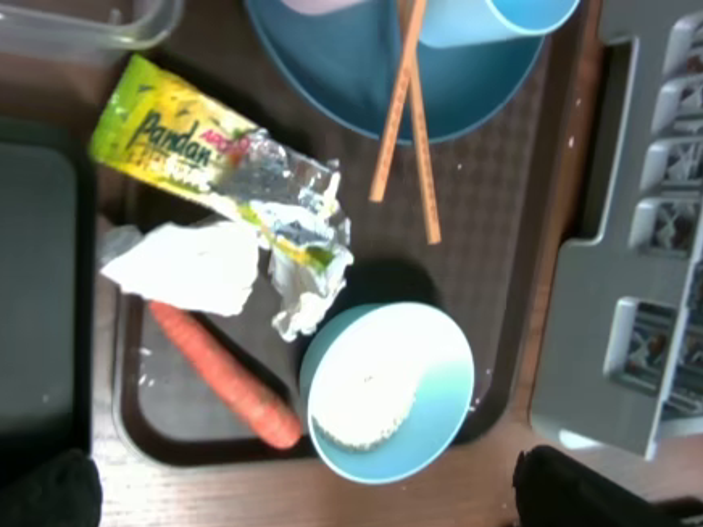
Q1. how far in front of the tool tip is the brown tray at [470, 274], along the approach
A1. Close to 28.6 cm.

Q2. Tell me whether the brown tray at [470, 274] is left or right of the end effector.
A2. Should be right.

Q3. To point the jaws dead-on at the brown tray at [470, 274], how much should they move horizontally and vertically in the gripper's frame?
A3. Move 12.4 cm to the right and 8.9 cm down.

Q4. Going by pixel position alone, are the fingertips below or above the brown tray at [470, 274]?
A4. In the image, the fingertips are below the brown tray at [470, 274].

